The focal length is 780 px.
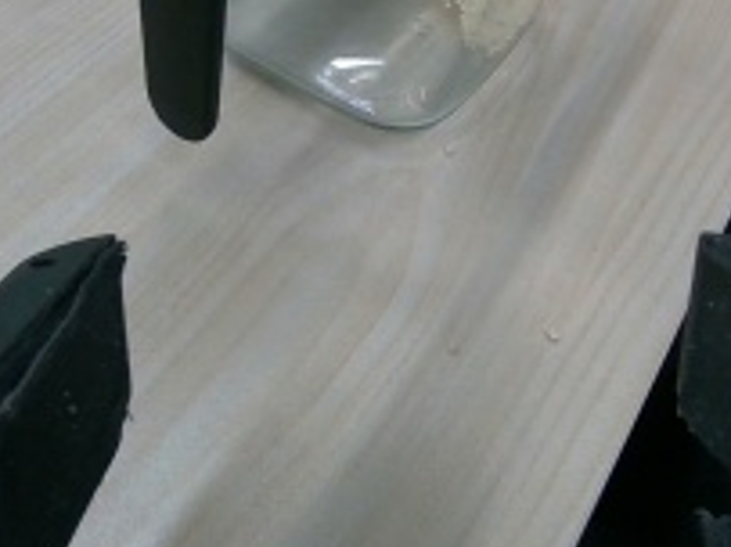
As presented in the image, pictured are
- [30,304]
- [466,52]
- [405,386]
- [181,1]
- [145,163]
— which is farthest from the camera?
[466,52]

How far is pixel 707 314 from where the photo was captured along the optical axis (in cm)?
9.3

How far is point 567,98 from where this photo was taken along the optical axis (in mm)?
188

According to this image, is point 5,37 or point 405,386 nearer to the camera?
point 405,386

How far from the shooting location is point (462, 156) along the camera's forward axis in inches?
6.91

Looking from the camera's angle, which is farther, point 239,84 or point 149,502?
point 239,84

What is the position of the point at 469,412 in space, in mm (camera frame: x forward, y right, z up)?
(144, 19, -25)

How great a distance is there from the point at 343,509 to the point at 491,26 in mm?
126

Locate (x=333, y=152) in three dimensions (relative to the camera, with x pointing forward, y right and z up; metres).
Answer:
(0.172, -0.007, 0.027)

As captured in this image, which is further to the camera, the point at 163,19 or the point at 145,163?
the point at 145,163

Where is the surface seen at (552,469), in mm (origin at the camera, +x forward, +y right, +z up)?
(140, 33, -34)

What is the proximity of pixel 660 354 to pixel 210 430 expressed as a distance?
87 millimetres

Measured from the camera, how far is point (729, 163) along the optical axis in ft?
0.597

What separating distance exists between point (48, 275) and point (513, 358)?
0.303ft

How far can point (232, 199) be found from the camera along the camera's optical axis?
16.3 cm

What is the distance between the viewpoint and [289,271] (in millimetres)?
156

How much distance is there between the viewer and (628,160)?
180mm

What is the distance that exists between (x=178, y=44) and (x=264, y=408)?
65 mm

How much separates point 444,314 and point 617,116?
72mm

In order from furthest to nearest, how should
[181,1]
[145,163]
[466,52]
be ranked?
[466,52]
[145,163]
[181,1]

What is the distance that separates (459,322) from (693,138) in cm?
7.9

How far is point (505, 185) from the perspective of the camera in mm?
173

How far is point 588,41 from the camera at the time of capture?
199 millimetres
